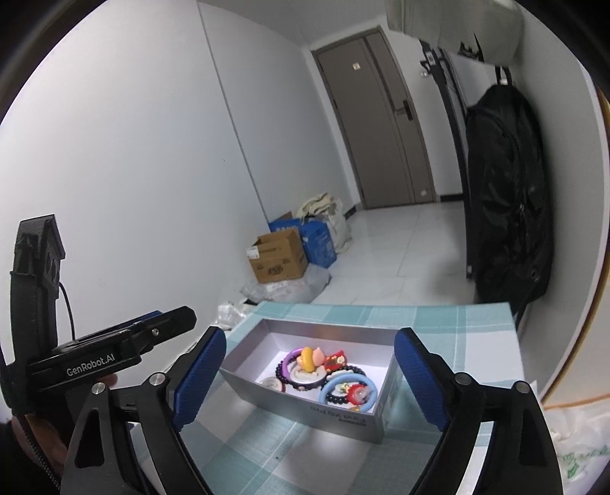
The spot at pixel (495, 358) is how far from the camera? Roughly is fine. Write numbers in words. Eighteen centimetres
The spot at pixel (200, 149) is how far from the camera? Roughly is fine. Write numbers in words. One hundred two centimetres
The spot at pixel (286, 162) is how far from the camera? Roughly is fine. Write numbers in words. One hundred sixty-two centimetres
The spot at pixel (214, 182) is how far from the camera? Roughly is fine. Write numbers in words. One hundred eleven centimetres
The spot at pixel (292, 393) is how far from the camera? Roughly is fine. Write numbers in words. Twenty-four centimetres
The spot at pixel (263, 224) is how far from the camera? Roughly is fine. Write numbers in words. One hundred forty-one centimetres
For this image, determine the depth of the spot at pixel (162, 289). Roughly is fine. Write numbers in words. Eighty-nine centimetres
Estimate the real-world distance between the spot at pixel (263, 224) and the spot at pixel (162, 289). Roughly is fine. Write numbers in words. Seventy-three centimetres
